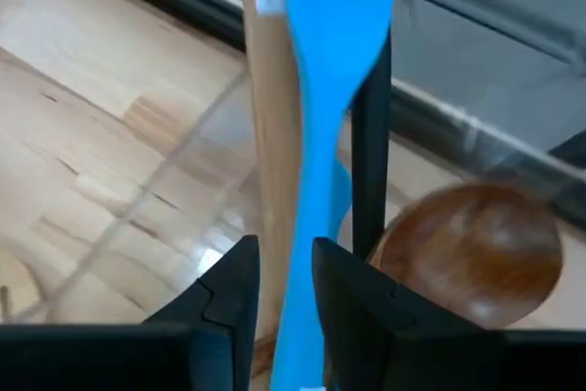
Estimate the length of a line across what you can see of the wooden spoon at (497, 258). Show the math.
Actual span ≈ 6.4 cm
Edge pixels: (407, 207), (552, 289)
Span in pixels = √((552 − 407)² + (289 − 207)²) = 167 px
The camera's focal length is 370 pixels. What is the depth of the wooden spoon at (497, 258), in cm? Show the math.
Depth = focal length × actual span / span in pixels = 370 × 6.4 / 167 = 14.2 cm
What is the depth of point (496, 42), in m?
0.291
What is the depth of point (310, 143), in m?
0.140
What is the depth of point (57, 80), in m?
0.257
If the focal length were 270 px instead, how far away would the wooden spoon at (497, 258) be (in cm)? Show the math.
Depth = focal length × actual span / span in pixels = 270 × 6.4 / 167 = 10.3 cm
